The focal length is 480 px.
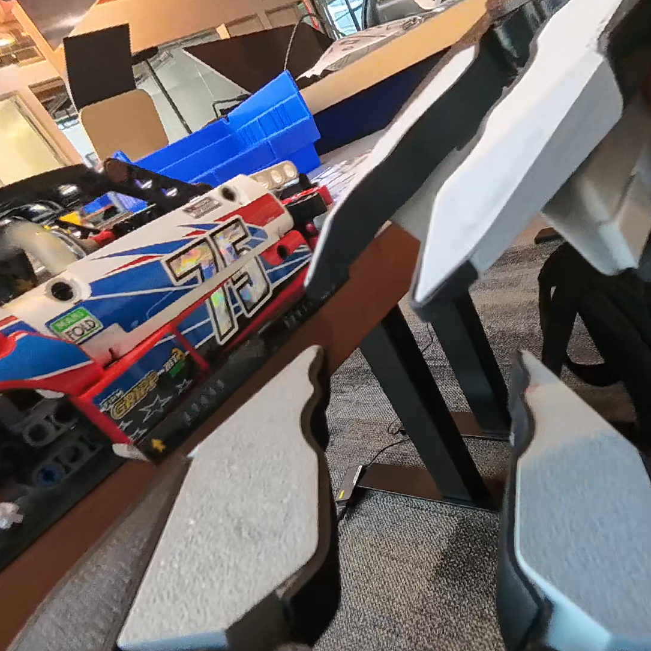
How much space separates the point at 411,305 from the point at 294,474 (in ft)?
0.15

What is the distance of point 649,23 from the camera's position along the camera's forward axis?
0.331 ft

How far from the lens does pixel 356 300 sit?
0.707 ft

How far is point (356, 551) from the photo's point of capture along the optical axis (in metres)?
0.97

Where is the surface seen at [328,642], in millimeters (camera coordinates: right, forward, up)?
(5, 819, -578)

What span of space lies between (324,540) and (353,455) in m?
1.21

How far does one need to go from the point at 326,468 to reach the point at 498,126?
0.08 metres

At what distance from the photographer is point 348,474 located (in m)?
1.16

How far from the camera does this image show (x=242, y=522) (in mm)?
79

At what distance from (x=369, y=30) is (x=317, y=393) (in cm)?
80.2

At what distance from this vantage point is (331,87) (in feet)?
2.30

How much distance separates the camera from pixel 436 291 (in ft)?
0.34

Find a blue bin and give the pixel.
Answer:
(243, 133)

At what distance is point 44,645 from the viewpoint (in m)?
0.06

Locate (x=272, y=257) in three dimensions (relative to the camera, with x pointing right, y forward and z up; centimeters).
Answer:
(-1.6, 18.1, 2.2)

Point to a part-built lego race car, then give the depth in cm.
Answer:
(93,308), 14.0 cm
